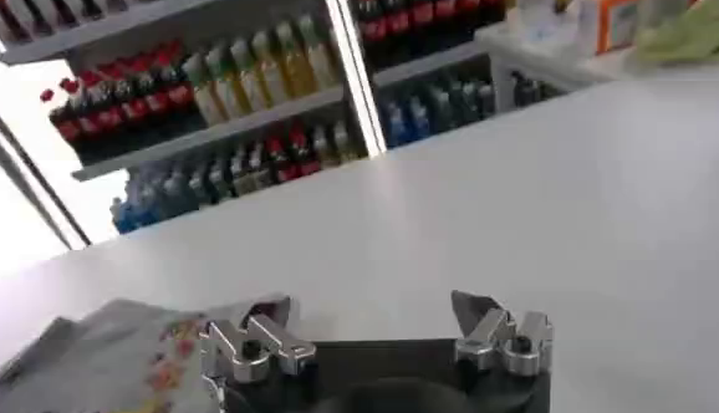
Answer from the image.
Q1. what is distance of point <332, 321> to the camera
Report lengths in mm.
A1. 321

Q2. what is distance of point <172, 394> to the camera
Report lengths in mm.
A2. 299

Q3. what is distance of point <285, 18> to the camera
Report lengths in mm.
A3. 1476

